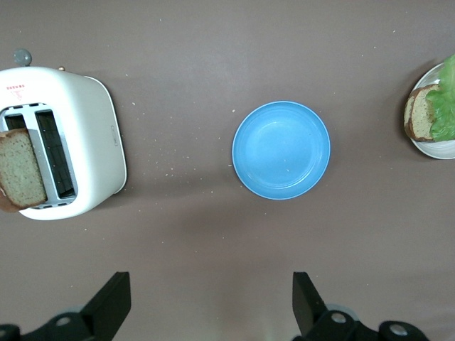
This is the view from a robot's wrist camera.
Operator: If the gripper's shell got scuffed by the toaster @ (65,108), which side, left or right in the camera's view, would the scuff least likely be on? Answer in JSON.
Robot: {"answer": "right"}
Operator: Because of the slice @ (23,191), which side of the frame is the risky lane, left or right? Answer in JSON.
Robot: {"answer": "left"}
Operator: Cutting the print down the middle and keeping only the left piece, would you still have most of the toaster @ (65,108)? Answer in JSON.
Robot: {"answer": "yes"}
